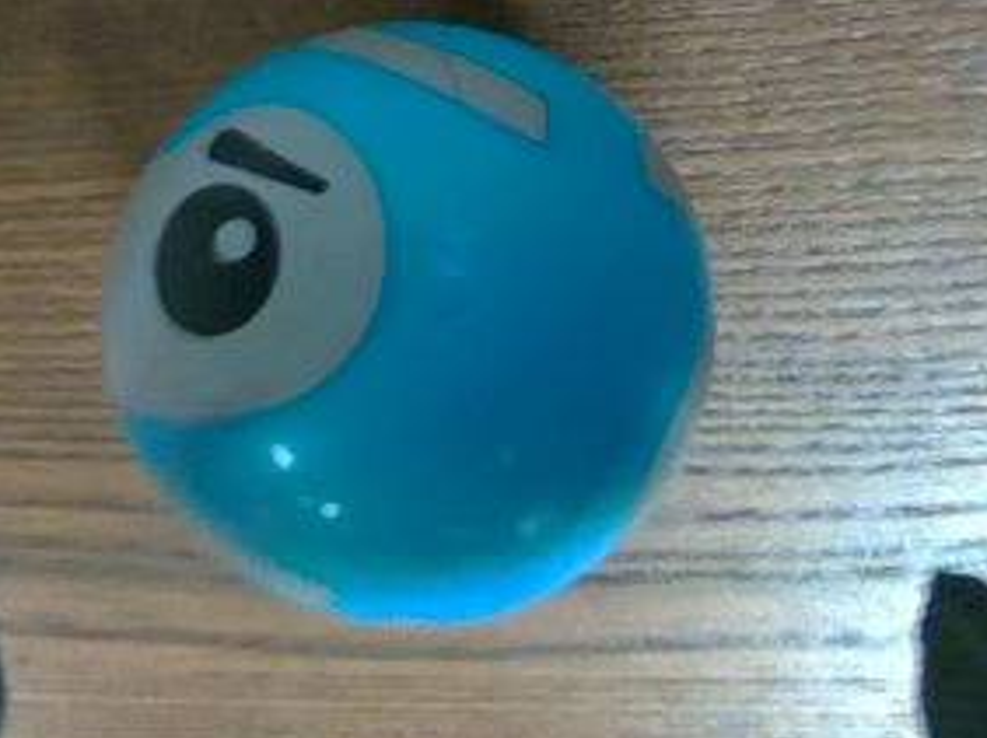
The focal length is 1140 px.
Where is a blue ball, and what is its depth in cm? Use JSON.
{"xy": [411, 281], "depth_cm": 9.0}
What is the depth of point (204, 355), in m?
0.093
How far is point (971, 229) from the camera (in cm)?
14.0
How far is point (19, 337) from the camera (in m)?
0.156
